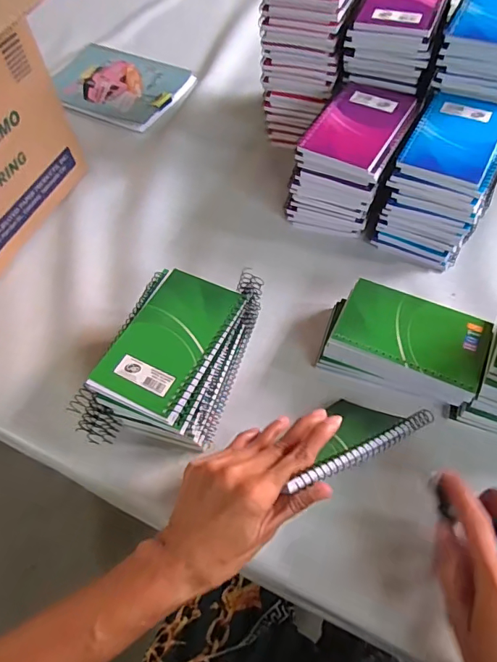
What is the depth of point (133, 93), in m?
0.741
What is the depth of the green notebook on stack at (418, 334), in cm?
41.8
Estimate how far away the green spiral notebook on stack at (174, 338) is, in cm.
39.1
